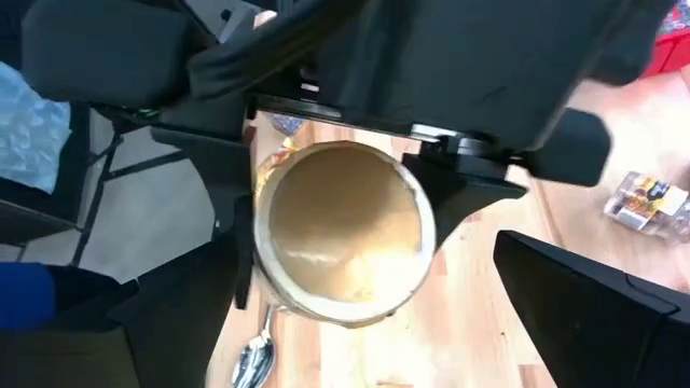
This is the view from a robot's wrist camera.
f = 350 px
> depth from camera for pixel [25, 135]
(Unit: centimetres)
Maybe 189.1 cm.
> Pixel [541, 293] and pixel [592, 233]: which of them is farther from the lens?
Pixel [592, 233] is the more distant one.
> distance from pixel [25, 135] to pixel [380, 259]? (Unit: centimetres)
approx 251.3 cm
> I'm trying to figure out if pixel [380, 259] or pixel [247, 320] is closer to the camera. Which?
I'd say pixel [380, 259].
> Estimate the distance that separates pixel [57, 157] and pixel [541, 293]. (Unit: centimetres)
approx 258.0 cm
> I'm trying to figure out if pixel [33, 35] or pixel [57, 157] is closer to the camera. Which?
Should be pixel [33, 35].
